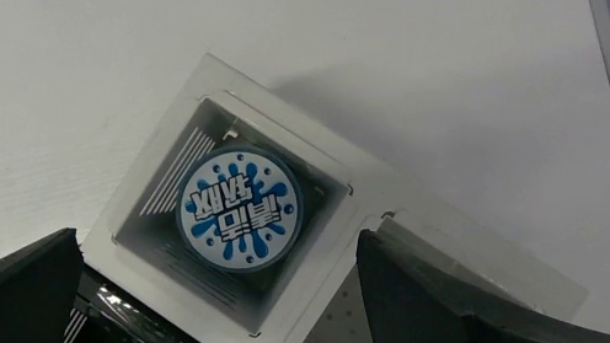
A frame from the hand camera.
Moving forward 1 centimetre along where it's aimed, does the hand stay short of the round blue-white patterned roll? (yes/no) Yes
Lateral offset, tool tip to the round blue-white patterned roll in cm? 0.7 to the right
